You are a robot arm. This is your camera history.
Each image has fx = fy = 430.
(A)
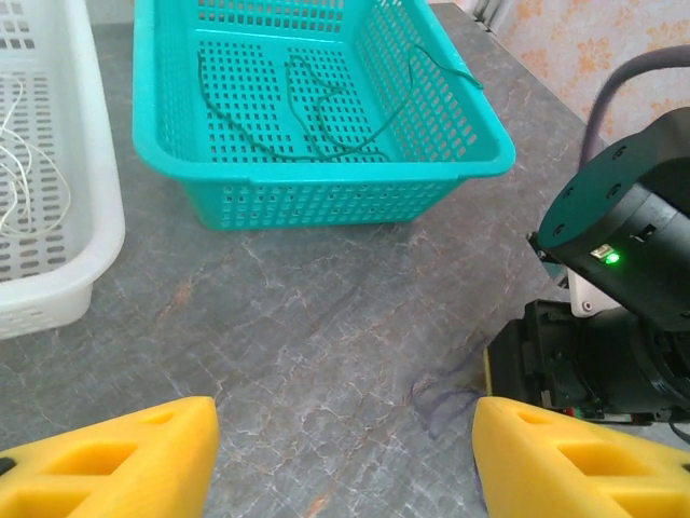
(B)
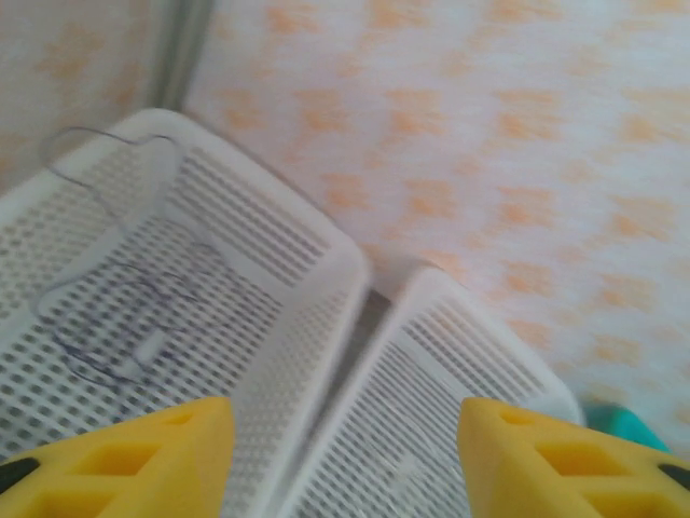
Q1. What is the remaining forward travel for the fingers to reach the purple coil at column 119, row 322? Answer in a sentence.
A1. It's 24 centimetres.

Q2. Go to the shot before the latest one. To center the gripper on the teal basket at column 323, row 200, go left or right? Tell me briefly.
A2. Left, I think.

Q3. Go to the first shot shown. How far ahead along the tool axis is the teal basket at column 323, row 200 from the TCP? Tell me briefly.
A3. The teal basket at column 323, row 200: 23 centimetres.

